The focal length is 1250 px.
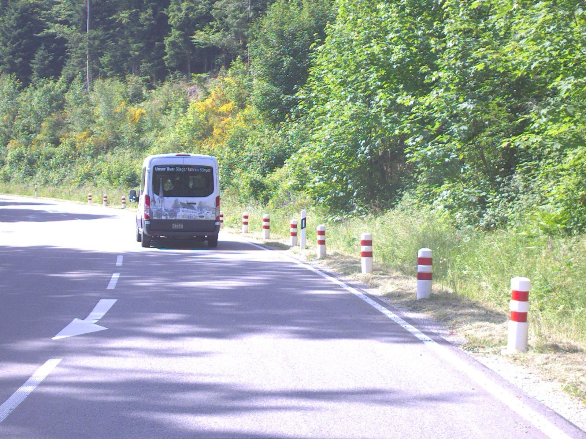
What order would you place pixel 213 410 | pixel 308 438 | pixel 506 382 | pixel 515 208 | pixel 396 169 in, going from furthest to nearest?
pixel 396 169, pixel 515 208, pixel 506 382, pixel 213 410, pixel 308 438

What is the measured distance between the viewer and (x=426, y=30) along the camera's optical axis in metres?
31.2

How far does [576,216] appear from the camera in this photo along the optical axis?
20390mm

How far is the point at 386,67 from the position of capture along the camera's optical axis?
104ft

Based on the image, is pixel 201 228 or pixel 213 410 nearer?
pixel 213 410

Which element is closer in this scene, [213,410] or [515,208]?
[213,410]

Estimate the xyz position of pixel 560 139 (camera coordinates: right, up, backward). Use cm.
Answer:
(438, 131, -2066)

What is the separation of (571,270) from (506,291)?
2.28 meters

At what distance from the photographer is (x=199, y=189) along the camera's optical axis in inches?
1248

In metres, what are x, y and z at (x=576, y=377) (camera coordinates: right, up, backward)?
(2.37, -1.31, -10.51)

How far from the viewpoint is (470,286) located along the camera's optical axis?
20.3 m

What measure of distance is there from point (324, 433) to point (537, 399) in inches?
86.3

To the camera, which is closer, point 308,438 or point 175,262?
point 308,438

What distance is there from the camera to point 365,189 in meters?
35.4

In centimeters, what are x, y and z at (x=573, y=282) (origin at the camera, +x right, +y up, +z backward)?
(364, -82, -1634)

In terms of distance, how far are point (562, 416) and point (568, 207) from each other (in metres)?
11.6

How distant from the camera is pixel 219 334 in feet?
45.5

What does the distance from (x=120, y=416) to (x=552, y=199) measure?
50.3 ft

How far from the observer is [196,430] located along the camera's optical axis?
8.14 meters

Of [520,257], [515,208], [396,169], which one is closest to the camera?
[520,257]

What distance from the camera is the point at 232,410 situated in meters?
8.89

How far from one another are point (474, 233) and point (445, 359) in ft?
43.5

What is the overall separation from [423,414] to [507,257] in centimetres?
1196
